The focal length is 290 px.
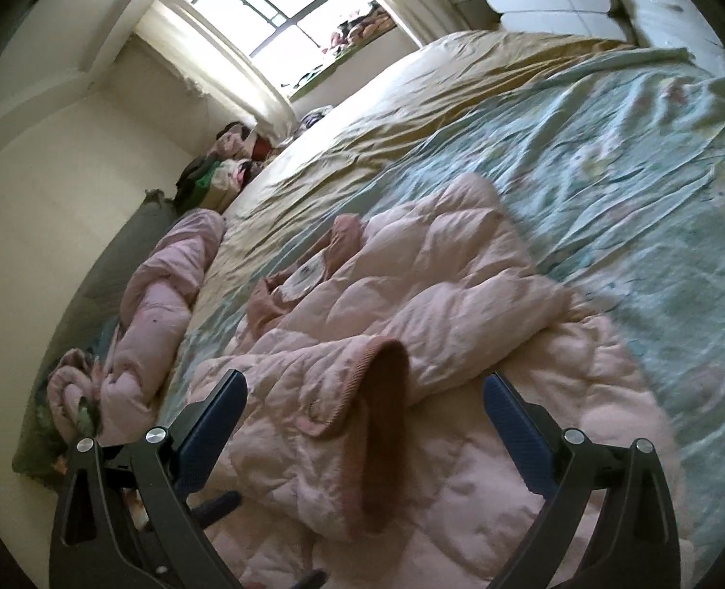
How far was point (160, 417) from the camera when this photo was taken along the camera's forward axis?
0.710 metres

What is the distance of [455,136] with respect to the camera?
1.319 ft

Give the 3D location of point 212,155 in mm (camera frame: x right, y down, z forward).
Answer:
(-1155, -1067, 1852)

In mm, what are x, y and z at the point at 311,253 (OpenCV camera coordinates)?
(-85, -68, 476)

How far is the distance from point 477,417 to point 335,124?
119.2 cm

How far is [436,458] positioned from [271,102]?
8.960 feet

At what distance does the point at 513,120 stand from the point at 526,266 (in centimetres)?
29.3

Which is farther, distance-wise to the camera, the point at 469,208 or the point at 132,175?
the point at 132,175

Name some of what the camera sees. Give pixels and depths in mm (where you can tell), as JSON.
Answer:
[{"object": "window", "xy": [284, 50]}, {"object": "sleeve cuff", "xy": [386, 410]}, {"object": "light blue cartoon-print sheet", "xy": [629, 170]}, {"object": "rolled pink duvet", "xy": [161, 294], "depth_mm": 909}, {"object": "jacket", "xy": [415, 323], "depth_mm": 223}]

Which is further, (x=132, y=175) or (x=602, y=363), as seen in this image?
(x=132, y=175)

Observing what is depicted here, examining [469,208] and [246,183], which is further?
[246,183]

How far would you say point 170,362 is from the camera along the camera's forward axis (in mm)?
857

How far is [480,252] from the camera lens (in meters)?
0.217

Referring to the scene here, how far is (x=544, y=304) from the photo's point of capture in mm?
166

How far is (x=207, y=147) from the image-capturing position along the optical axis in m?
2.416

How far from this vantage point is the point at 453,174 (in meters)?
0.368

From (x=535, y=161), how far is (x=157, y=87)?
133.53 inches

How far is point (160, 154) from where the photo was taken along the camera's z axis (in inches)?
84.19
